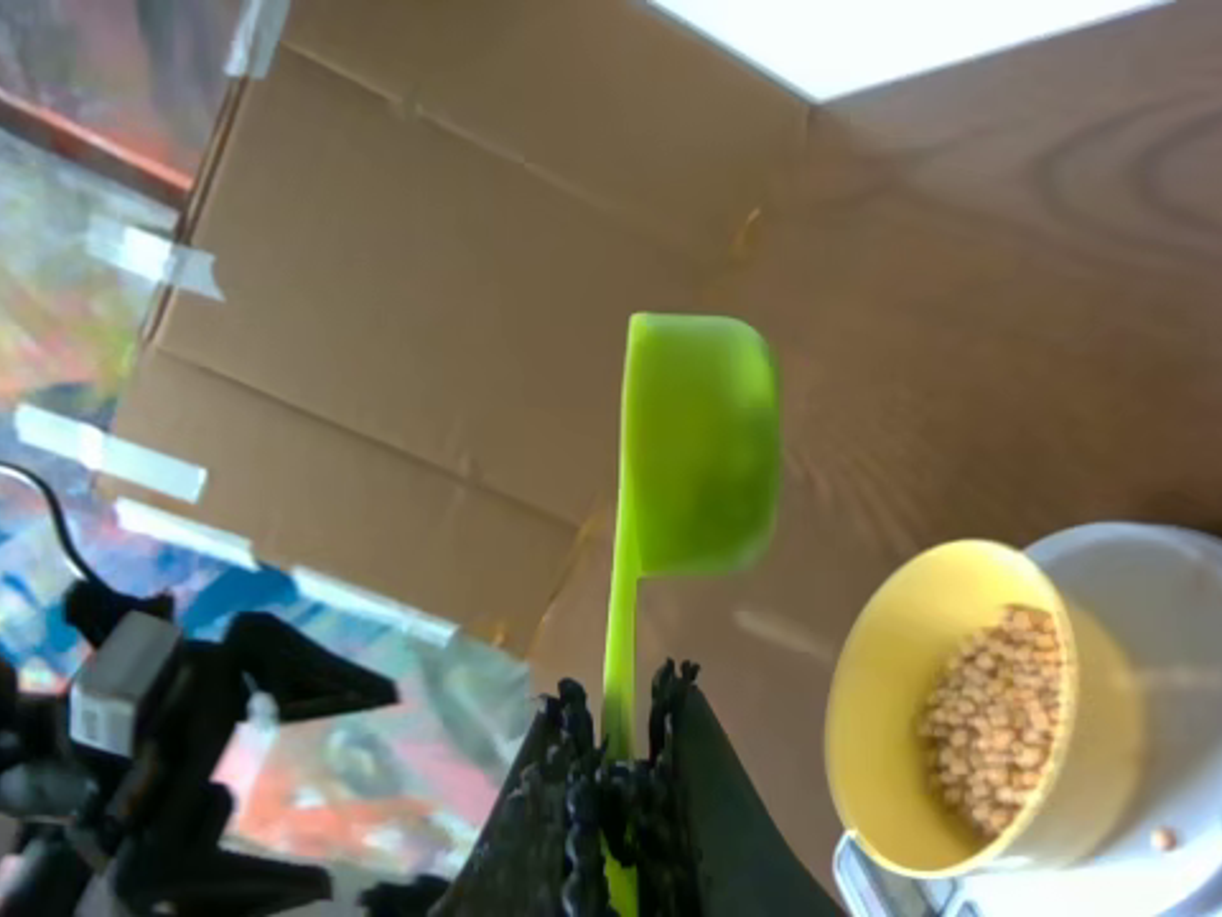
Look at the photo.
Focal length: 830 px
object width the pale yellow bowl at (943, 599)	11.6 cm.
